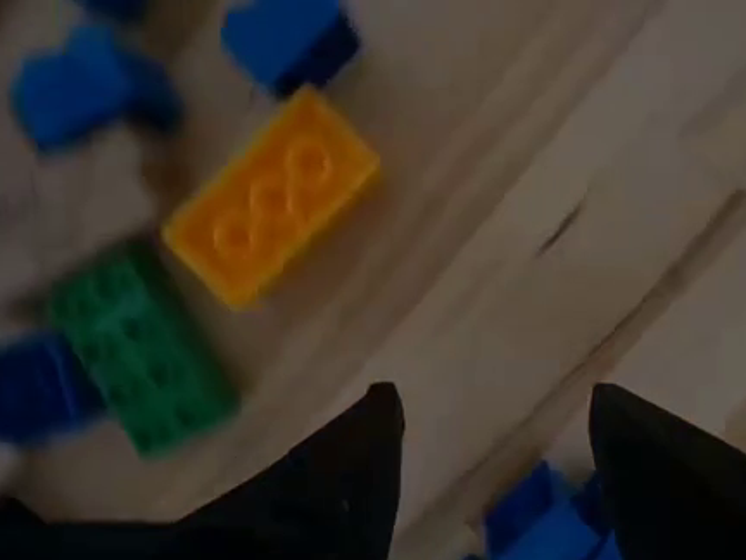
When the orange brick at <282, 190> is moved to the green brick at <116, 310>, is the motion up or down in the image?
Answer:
down
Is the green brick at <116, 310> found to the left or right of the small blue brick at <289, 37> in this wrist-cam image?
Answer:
left
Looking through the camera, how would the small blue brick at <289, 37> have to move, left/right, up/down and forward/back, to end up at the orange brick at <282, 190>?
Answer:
0.7 cm left, 3.9 cm down, 1.6 cm forward
